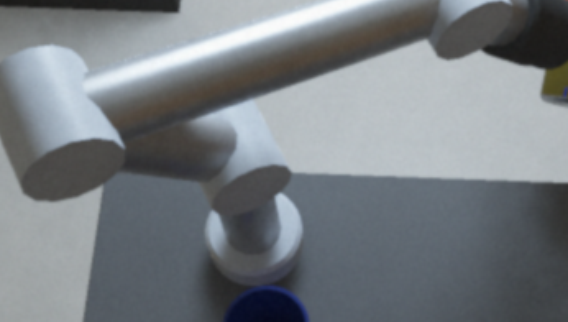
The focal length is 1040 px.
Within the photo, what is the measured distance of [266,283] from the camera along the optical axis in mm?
957

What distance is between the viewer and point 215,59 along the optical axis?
2.284 ft

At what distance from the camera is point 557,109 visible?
78.60 inches

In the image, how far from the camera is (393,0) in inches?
29.49

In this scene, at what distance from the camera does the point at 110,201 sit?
1013mm

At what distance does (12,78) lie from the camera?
65.8 centimetres
